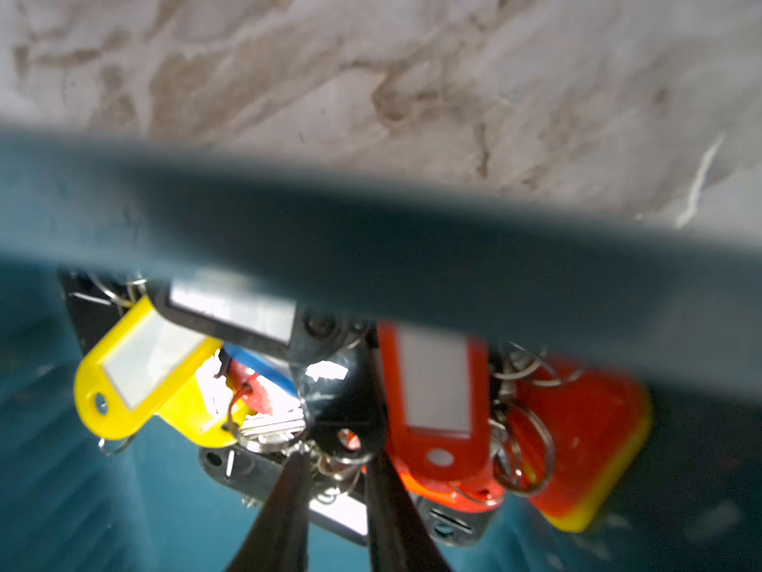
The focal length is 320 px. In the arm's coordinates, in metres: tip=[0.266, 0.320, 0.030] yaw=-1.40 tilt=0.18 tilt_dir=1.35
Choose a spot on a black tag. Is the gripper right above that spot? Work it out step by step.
Black tag: pixel (346, 436)
Where the gripper would land: (340, 467)
Offset right in the image ≈ 0.003 m
Offset up in the image ≈ 0.021 m
Image right, in the arm's axes = (cos(yaw), sin(yaw)) = (cos(-1.40), sin(-1.40)) = (0.170, -0.985)
Image up, in the arm's axes = (-sin(yaw), cos(yaw)) = (0.985, 0.170)
Move = offset right × image right + offset up × image up = 0.003 × (0.170, -0.985) + 0.021 × (0.985, 0.170) = (0.021, 0.001) m
Target = tip + move = (0.266, 0.320) + (0.021, 0.001) = (0.287, 0.321) m
Distance to move = √(0.021² + 0.001²) = 0.021 m
Lined up (within 0.02 m)? 0.021 ≥ 0.02, so no
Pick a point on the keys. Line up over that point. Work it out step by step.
Keys: pixel (433, 411)
Where the gripper would land: (340, 467)
Offset right in the image ≈ 0.022 m
Offset up in the image ≈ 0.032 m
Image right, in the arm's axes = (cos(yaw), sin(yaw)) = (cos(-1.40), sin(-1.40)) = (0.170, -0.985)
Image up, in the arm's axes = (-sin(yaw), cos(yaw)) = (0.985, 0.170)
Move = offset right × image right + offset up × image up = 0.022 × (0.170, -0.985) + 0.032 × (0.985, 0.170) = (0.035, -0.016) m
Target = tip + move = (0.266, 0.320) + (0.035, -0.016) = (0.301, 0.304) m
Distance to move = √(0.035² + (-0.016)²) = 0.038 m
Lined up to begin with (within 0.02 m)? 0.038 ≥ 0.02, so no
